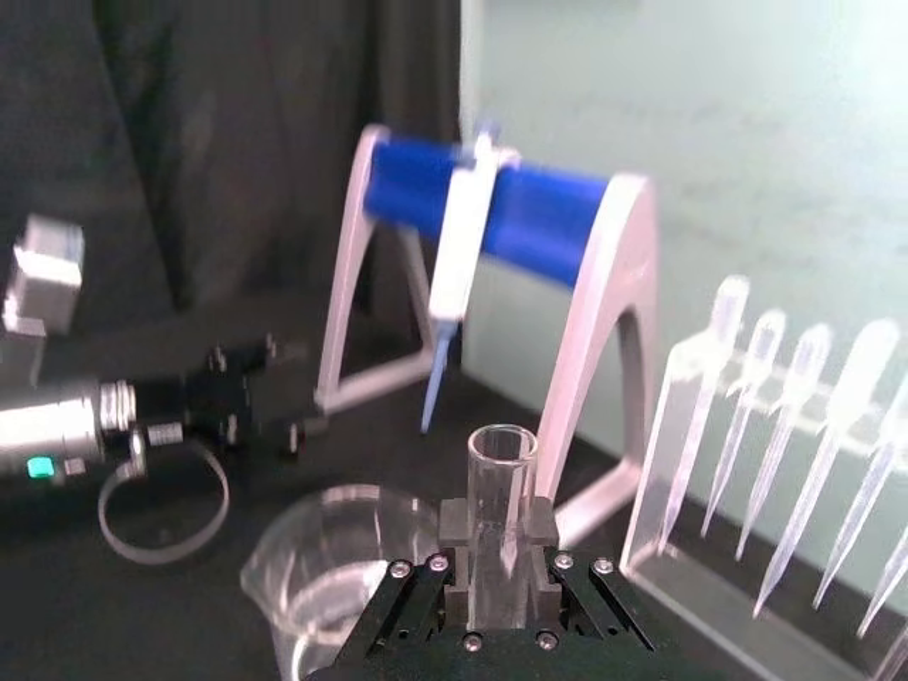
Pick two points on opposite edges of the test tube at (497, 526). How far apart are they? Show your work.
True size ≈ 1.4 cm
Edges: (469, 526), (525, 527)
Size in pixels = √((525 - 469)² + (527 - 526)²) = 56 px
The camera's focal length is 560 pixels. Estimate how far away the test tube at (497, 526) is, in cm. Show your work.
Distance from the camera = focal length · true size / size in pixels = 560 · 1.4 / 56 = 14.0 cm
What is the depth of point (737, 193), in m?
0.655
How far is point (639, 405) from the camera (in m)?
0.436
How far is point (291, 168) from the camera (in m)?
0.812
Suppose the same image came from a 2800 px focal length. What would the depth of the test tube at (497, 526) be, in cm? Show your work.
Distance from the camera = focal length · true size / size in pixels = 2800 · 1.4 / 56 = 70.0 cm
